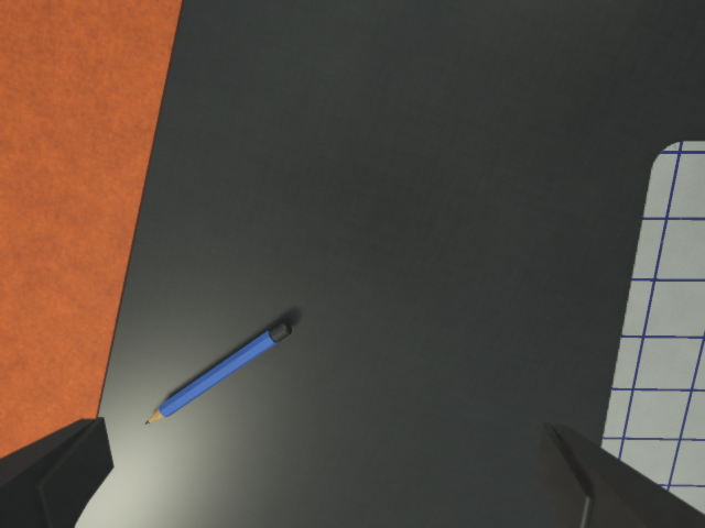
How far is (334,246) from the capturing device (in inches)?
7.35

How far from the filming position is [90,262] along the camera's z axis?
3.672 ft

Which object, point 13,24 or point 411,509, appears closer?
point 411,509

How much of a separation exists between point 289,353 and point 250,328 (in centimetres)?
2.1

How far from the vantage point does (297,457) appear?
21.6cm

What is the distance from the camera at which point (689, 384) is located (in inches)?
7.83

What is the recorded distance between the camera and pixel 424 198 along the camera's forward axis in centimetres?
18.0

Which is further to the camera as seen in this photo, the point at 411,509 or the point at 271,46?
the point at 411,509

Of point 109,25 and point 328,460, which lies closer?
point 328,460

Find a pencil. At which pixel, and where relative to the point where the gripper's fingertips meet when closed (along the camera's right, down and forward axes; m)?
(223, 371), offset (-0.051, 0.005, 0.093)

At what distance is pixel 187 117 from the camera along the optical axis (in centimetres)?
17.4

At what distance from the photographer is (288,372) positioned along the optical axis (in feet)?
0.668

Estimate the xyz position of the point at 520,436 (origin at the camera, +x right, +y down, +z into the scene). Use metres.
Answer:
(0.081, 0.083, 0.210)

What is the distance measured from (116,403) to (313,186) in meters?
0.143

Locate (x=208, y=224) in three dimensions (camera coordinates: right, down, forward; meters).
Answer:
(-0.061, -0.017, 0.185)

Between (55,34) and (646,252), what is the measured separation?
1.230 metres

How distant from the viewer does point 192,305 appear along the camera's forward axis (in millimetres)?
196

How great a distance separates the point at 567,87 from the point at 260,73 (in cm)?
11.9
